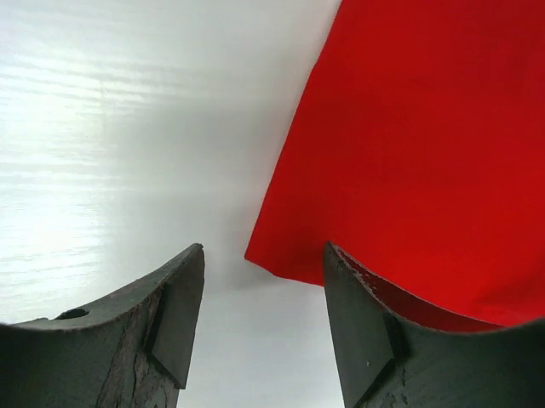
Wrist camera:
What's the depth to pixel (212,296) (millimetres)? 172 mm.
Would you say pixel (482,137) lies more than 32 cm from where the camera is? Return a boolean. False
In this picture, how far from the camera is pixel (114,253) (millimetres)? 154 mm.
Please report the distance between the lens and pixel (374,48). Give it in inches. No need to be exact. 6 in.
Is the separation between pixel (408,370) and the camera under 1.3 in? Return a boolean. False
